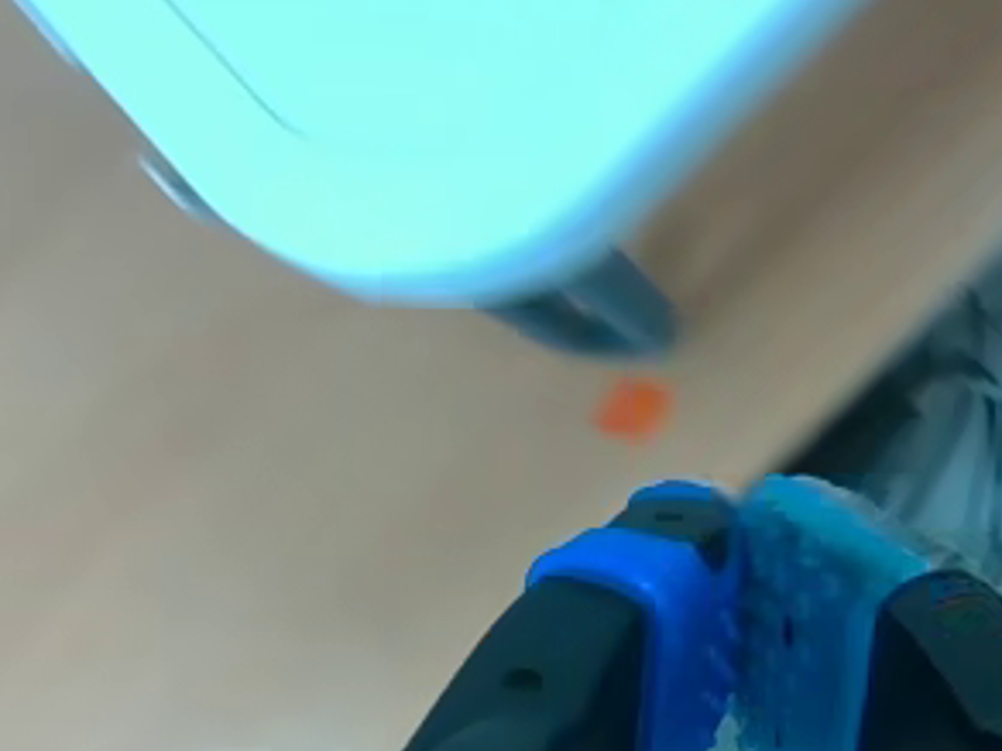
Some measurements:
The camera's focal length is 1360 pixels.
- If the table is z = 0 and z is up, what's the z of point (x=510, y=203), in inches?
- Approximately 8.8 in
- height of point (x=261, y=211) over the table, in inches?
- Approximately 9.0 in
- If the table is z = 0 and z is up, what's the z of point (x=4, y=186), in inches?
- Approximately 0.0 in
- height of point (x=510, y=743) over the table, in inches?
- Approximately 14.8 in
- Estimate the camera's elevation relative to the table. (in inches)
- Approximately 18.1 in
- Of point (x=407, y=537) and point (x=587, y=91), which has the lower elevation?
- Point (x=407, y=537)
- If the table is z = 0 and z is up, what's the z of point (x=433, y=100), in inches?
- Approximately 8.9 in
